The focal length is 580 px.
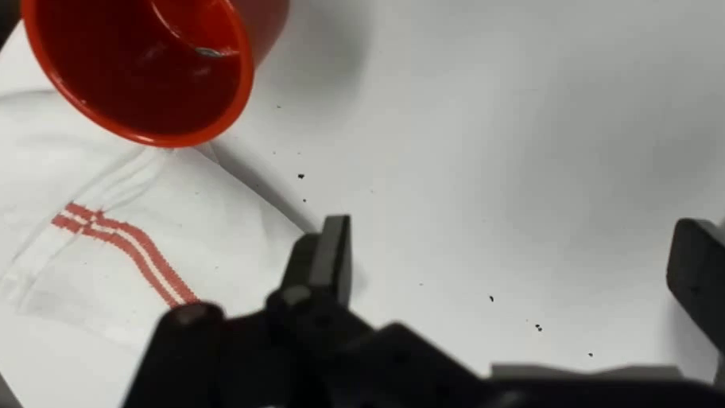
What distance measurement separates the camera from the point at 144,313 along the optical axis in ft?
1.32

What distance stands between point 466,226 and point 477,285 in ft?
0.16

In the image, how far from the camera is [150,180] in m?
0.34

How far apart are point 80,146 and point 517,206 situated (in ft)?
0.82

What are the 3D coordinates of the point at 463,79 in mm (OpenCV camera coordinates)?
(52, -64, 295)

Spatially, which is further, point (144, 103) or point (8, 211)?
point (8, 211)

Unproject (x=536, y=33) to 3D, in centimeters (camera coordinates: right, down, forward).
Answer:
(8.4, -8.2, 27.4)

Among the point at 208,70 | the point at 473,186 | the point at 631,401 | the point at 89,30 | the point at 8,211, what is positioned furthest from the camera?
the point at 8,211

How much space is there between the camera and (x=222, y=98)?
0.26 meters

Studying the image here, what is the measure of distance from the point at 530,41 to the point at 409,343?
8.69 inches

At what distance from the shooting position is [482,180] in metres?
0.33

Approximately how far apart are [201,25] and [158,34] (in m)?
0.02

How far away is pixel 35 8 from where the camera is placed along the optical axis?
0.750 feet

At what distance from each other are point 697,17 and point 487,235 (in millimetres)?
163

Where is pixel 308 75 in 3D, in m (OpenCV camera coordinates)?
(-0.028, -0.068, 0.310)

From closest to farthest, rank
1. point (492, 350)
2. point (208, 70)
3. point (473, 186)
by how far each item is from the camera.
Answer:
point (208, 70) < point (473, 186) < point (492, 350)

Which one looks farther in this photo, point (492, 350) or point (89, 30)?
point (492, 350)

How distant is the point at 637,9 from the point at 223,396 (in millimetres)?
248

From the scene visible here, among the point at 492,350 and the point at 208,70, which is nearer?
the point at 208,70

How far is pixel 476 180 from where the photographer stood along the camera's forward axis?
33.1 centimetres

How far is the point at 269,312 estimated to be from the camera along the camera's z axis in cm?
11.5

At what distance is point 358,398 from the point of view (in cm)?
9.5

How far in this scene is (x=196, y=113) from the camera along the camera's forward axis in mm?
262
